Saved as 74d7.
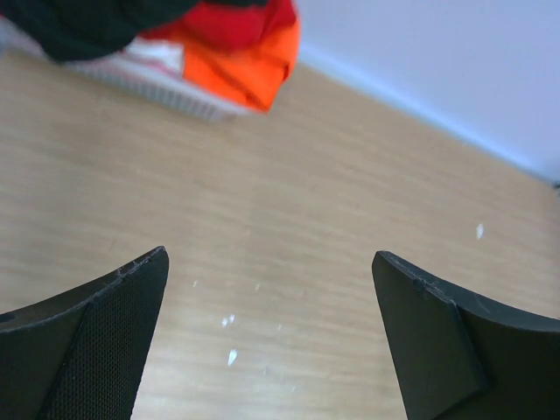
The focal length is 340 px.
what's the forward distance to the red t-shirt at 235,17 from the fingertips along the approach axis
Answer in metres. 0.262 meters
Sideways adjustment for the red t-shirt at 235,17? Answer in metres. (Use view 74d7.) 0.037 meters to the left
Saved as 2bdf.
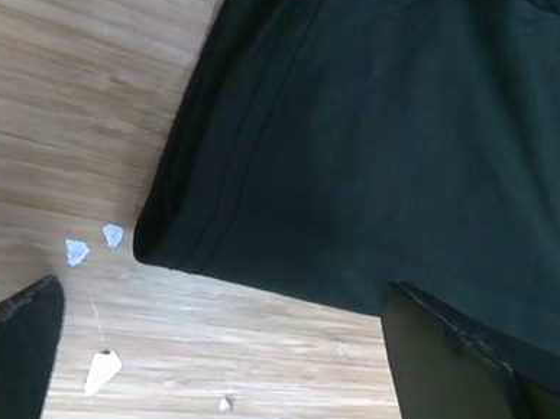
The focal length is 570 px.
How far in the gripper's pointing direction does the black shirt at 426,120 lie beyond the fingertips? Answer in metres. 0.051 meters
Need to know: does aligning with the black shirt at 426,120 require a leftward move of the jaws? no
